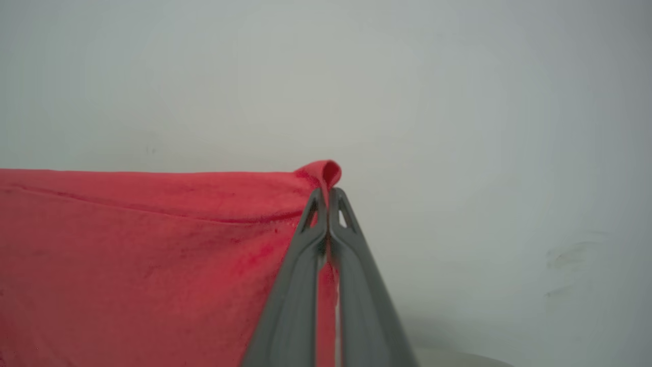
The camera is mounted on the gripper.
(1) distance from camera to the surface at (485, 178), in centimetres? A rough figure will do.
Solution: 39 cm
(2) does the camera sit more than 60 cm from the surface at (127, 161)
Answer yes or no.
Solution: no
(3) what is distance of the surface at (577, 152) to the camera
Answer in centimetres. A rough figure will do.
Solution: 36 cm
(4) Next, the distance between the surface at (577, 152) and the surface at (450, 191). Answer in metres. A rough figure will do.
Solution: 0.19 m
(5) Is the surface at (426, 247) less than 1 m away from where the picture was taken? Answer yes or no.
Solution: yes
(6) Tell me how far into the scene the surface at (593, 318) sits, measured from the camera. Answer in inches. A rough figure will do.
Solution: 19 in
